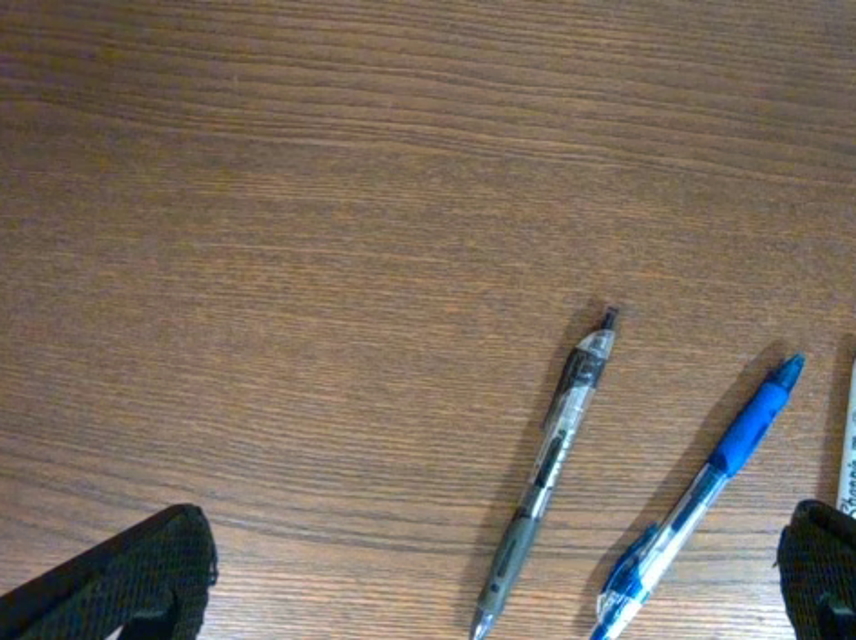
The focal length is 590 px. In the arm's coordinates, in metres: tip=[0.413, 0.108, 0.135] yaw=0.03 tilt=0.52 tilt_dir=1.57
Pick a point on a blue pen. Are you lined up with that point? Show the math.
Blue pen: pixel (643, 563)
Going straight down, the gripper lands at: (497, 431)
Error right in the picture ≈ 0.058 m
Error up in the picture ≈ -0.051 m
Picture right, in the arm's axes = (cos(yaw), sin(yaw)) = (cos(0.03), sin(0.03)) = (1.000, 0.030)
Picture up, in the arm's axes = (-sin(yaw), cos(yaw)) = (-0.030, 1.000)
Move = error right · picture right + error up · picture up = 0.058 · (1.000, 0.030) + (-0.051) · (-0.030, 1.000) = (0.060, -0.049) m
Goal = tip + move = (0.413, 0.108) + (0.060, -0.049) = (0.473, 0.059) m
Distance to move = √(0.060² + (-0.049)²) = 0.077 m
Lined up (within 0.02 m)? 0.077 ≥ 0.02, so no
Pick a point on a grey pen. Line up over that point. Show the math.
Grey pen: pixel (583, 369)
Going straight down, the gripper lands at: (497, 431)
Error right in the picture ≈ 0.034 m
Error up in the picture ≈ 0.025 m
Picture right, in the arm's axes = (cos(yaw), sin(yaw)) = (cos(0.03), sin(0.03)) = (1.000, 0.030)
Picture up, in the arm's axes = (-sin(yaw), cos(yaw)) = (-0.030, 1.000)
Move = error right · picture right + error up · picture up = 0.034 · (1.000, 0.030) + 0.025 · (-0.030, 1.000) = (0.033, 0.026) m
Goal = tip + move = (0.413, 0.108) + (0.033, 0.026) = (0.446, 0.134) m
Distance to move = √(0.033² + 0.026²) = 0.042 m
Lined up to begin with (within 0.02 m)? 0.042 ≥ 0.02, so no
